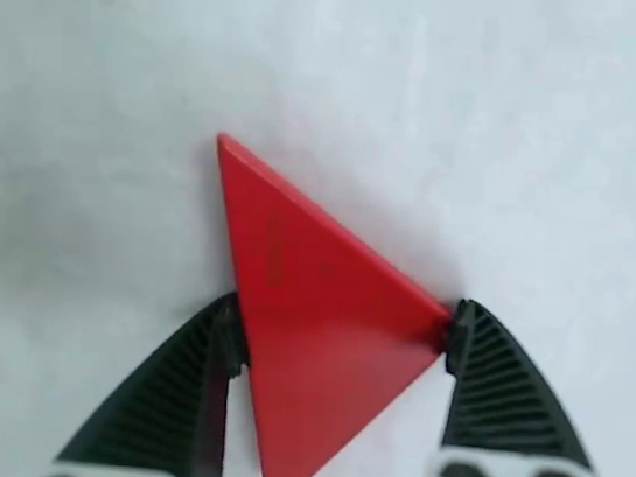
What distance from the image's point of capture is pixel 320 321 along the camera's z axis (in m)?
0.118

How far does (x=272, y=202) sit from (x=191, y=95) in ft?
0.087

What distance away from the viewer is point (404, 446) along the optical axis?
14.4 centimetres

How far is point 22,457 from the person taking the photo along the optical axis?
141 millimetres

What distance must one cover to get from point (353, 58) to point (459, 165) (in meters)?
0.031

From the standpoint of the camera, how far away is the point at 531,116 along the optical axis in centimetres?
10.8

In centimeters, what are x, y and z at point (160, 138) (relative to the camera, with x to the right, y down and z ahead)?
(-3.2, -2.1, 10.7)

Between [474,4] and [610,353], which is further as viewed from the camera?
[610,353]

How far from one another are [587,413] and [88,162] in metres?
0.135

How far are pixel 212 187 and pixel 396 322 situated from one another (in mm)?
50

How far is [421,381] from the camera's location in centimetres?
13.2

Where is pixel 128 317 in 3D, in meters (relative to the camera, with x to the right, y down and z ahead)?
(-0.045, 0.019, 0.124)

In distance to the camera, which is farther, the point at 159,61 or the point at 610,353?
the point at 610,353

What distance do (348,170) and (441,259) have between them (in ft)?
0.098

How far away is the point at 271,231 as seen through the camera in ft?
0.356

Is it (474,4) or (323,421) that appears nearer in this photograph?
(474,4)

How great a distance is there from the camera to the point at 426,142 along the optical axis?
11.0 centimetres

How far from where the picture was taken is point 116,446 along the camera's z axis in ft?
0.275

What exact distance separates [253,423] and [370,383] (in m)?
0.034

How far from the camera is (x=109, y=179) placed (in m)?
0.110

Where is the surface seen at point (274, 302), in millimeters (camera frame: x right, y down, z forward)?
(-9, 14, 116)
